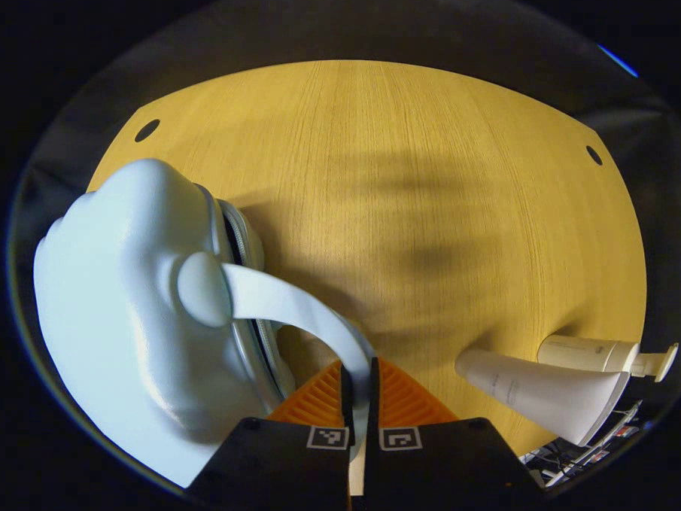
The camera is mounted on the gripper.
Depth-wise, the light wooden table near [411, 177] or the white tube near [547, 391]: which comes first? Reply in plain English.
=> Comparing the light wooden table near [411, 177] with the white tube near [547, 391], the nearer to the camera is the white tube.
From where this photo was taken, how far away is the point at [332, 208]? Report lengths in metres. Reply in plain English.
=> The estimated depth of the point at [332, 208] from the camera is 0.222 m.
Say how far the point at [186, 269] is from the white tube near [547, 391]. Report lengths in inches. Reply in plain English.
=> Measured in 3D, the distance from the point at [186, 269] to the white tube near [547, 391] is 8.0 in.
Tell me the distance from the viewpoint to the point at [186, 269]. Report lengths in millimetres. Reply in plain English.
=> The distance from the camera to the point at [186, 269] is 107 mm.
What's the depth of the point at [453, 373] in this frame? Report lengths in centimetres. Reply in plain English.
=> In this image, the depth of the point at [453, 373] is roughly 18.5 cm.
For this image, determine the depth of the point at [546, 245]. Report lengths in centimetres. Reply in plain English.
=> The distance from the camera to the point at [546, 245] is 20.4 cm.
